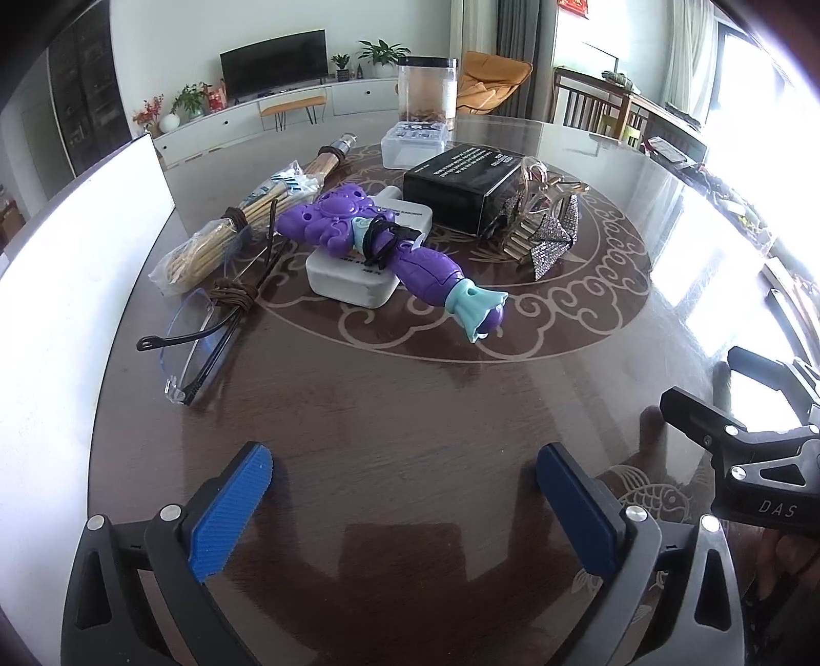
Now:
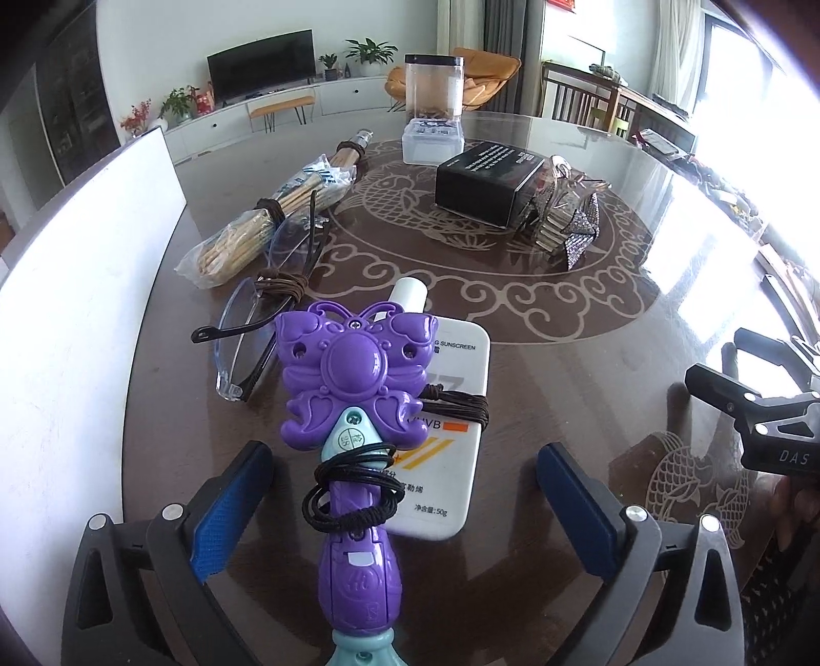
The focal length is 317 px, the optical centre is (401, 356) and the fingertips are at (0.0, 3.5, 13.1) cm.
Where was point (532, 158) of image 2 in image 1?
[510, 160]
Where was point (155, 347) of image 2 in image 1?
[127, 349]
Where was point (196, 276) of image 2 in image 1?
[165, 283]
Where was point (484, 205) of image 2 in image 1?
[451, 210]
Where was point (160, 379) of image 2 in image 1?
[128, 380]
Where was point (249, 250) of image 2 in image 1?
[213, 259]
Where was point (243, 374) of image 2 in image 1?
[189, 379]
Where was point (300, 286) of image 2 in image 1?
[248, 296]
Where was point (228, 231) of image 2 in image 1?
[193, 241]
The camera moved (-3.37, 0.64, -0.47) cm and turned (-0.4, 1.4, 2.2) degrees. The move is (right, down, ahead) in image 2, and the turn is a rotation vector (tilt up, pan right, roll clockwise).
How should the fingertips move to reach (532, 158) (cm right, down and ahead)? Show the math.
Same point in image 1: (510, 160)
Lens distortion: too large to triangulate
Estimated depth: about 21.7 cm
Right of the camera: about 11.3 cm
Down from the camera: about -17.1 cm
From the fingertips = (right, down, depth) - fingertips = (11.3, -17.1, 21.7) - (0.0, 3.5, 13.1) = (11.3, -20.6, 8.6) cm
Between the fingers? no
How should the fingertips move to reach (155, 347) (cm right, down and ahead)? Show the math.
Same point in image 1: (127, 349)
Lens distortion: too large to triangulate
Estimated depth: about 14.8 cm
Right of the camera: about -14.8 cm
Down from the camera: about -0.5 cm
From the fingertips = (right, down, depth) - fingertips = (-14.8, -0.5, 14.8) - (0.0, 3.5, 13.1) = (-14.8, -4.0, 1.7) cm
Between the fingers? no
